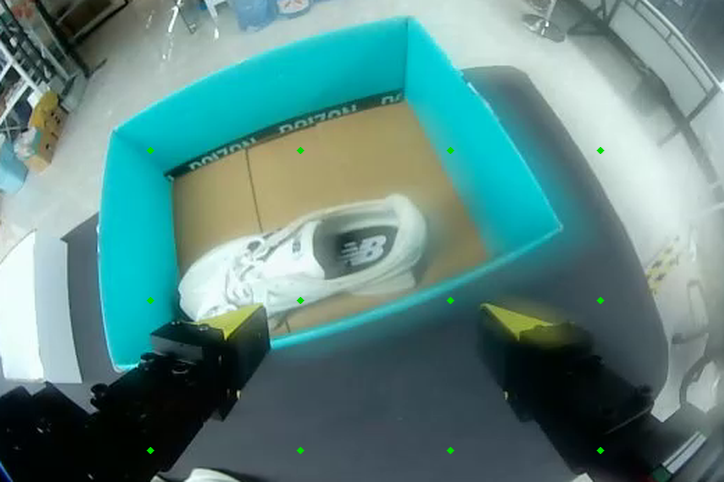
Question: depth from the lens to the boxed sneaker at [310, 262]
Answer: 228 mm

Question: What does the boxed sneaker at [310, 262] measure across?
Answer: 73 mm

